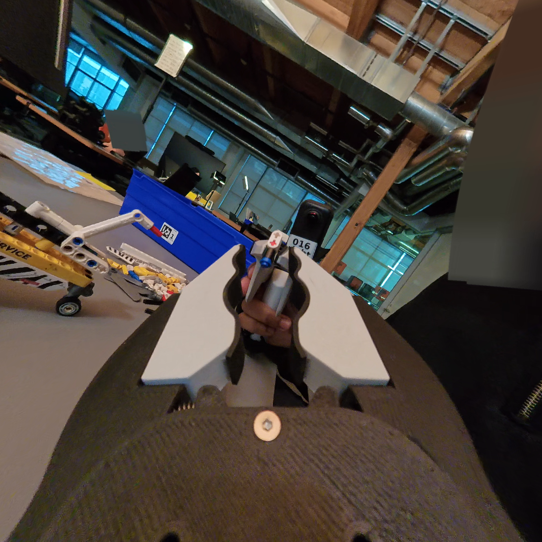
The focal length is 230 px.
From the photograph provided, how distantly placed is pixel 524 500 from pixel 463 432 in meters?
0.19

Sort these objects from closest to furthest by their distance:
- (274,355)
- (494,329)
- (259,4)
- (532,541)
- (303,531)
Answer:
1. (303,531)
2. (532,541)
3. (494,329)
4. (274,355)
5. (259,4)

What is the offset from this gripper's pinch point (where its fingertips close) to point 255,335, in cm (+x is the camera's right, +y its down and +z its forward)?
(-1.9, 9.5, 13.0)

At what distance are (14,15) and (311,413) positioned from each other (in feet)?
1.81

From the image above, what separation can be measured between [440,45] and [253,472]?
3.72m

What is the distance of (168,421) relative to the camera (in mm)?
51

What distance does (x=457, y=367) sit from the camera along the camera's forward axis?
22.3 centimetres

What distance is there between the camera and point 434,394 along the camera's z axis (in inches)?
2.37

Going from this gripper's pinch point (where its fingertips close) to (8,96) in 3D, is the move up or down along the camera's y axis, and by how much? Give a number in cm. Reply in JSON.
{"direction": "up", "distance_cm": 219.5}

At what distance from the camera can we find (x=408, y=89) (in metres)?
2.18

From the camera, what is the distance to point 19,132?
337.7 cm

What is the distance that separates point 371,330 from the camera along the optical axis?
0.257 feet

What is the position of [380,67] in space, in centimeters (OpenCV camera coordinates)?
(105.1, -195.4, 217.9)

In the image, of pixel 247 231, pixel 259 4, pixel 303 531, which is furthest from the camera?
pixel 259 4

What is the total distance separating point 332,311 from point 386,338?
0.02 m

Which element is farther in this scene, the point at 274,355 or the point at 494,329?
the point at 274,355

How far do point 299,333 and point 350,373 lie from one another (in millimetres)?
20

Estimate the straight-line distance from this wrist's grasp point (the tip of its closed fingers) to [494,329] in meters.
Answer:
0.24

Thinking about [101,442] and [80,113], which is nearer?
[101,442]

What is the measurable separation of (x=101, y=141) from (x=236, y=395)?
2.92 metres

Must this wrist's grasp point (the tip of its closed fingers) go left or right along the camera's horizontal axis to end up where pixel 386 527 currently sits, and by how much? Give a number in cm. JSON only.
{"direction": "right", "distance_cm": 1.9}

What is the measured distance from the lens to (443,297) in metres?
0.29

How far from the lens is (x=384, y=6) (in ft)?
7.66

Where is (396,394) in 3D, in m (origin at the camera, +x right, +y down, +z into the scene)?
(0.033, 0.033, 0.060)

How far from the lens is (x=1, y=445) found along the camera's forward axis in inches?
3.76

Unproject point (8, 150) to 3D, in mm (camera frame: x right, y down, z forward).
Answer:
(-513, -236, 445)
